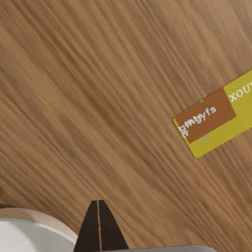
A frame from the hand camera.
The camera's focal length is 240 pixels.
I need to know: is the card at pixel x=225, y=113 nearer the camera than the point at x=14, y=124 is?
No
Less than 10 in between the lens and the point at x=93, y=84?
Yes
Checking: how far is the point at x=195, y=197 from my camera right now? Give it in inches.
~10.7 in
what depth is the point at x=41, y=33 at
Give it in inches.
~7.2 in
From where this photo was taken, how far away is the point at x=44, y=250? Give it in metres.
~0.263 m
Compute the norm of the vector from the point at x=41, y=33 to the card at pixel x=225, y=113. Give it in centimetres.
~18.1 cm
